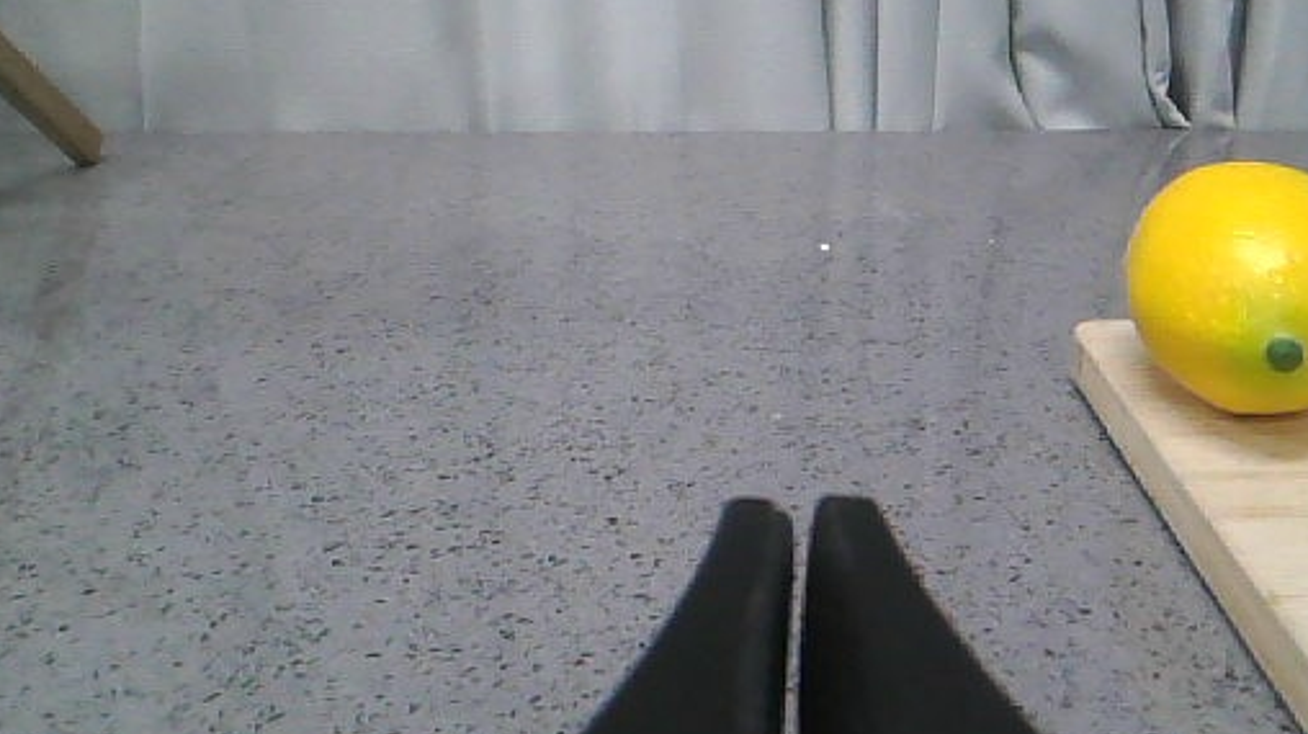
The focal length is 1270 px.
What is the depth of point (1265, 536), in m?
0.286
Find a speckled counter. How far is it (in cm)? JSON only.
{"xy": [495, 408], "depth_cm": 38.5}
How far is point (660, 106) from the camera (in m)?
0.725
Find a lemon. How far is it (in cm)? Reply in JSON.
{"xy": [1262, 287], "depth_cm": 30.7}
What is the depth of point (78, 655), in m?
0.274
